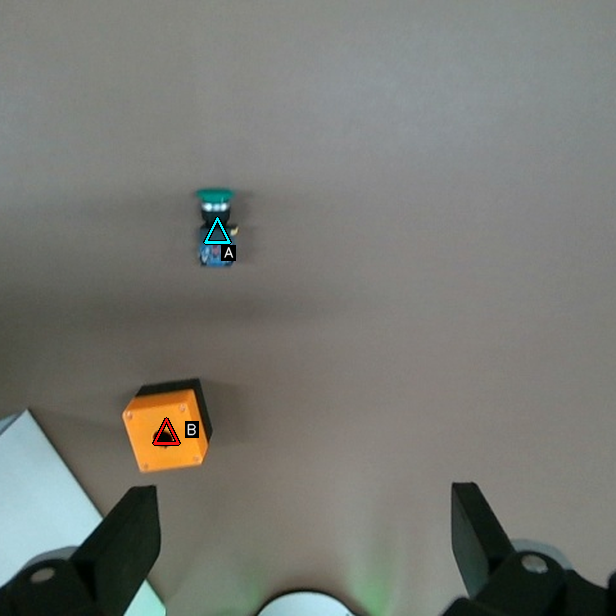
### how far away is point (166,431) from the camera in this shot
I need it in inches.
22.1 inches

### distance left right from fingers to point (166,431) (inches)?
left by 7.1 inches

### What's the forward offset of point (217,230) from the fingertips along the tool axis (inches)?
14.4 inches

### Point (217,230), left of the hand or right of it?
left

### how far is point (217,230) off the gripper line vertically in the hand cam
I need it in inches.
up by 4.0 inches

